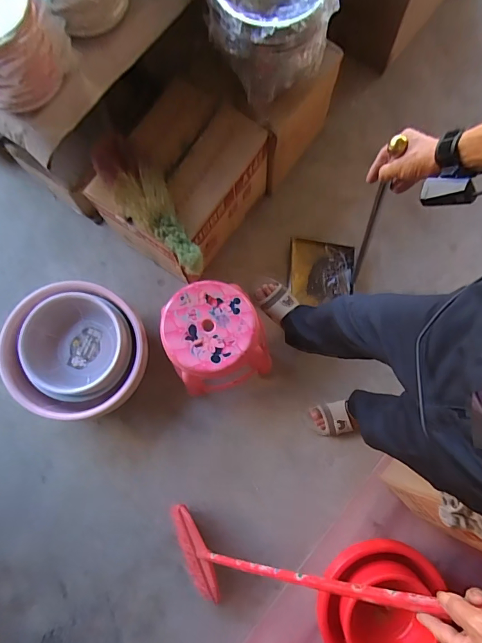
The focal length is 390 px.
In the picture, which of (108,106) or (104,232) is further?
(104,232)

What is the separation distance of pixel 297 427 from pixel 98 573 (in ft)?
2.55

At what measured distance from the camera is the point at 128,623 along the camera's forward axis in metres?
1.15

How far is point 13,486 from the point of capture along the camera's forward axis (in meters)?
1.25

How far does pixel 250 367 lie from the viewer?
119.3cm

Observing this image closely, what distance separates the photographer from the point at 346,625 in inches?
37.12

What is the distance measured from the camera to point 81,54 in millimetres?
914

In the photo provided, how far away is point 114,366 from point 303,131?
934 mm

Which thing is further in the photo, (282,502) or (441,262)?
(441,262)

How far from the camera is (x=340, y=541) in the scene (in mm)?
1160

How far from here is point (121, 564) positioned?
3.914 ft

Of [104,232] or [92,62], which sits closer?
[92,62]

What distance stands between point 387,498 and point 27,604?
3.831 feet

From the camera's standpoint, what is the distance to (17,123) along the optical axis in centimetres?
94.6

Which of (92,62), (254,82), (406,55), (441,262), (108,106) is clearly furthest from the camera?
(406,55)

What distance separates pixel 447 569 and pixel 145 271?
54.69 inches

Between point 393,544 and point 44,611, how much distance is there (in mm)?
1079

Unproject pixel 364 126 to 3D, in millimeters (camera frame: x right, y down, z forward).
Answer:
(467, -705, 1534)

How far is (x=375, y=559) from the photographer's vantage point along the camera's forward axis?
97.8 centimetres

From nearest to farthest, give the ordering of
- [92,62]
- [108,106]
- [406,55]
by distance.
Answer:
1. [92,62]
2. [108,106]
3. [406,55]

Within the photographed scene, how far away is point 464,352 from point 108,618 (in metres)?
1.31

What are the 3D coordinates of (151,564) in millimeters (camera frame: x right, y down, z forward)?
(-279, 783, 1194)

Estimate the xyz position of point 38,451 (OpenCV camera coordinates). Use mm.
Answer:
(-627, 418, 1248)
